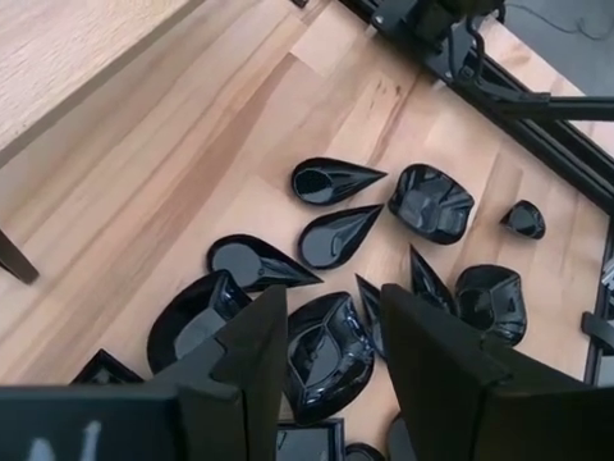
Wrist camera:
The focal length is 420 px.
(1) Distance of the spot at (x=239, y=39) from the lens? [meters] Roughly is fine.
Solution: About 0.43 m.
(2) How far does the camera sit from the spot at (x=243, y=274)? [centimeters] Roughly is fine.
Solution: About 34 cm.
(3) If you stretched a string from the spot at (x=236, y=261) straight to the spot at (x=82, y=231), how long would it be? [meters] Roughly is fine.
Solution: About 0.12 m.
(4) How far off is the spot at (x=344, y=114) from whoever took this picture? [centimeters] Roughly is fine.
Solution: About 45 cm.
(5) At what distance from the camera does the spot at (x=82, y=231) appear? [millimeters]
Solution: About 317 mm.
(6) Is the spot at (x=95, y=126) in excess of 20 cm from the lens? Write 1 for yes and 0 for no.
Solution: 1
